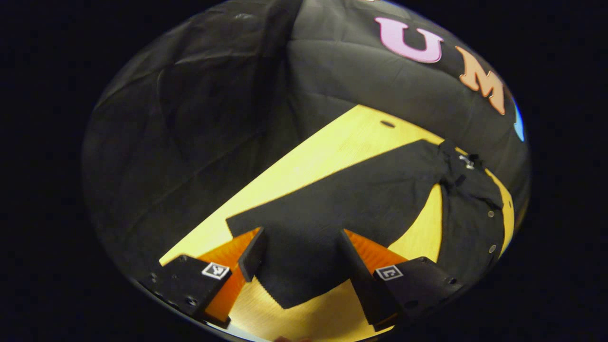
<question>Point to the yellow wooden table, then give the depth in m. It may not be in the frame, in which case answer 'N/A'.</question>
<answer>332,142, 0.296 m</answer>
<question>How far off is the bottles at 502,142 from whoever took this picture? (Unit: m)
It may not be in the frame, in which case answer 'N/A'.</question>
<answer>N/A</answer>
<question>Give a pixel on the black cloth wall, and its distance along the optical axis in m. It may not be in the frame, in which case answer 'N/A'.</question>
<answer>199,118, 0.337 m</answer>
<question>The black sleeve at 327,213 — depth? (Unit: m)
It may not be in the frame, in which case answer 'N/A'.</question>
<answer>0.166 m</answer>
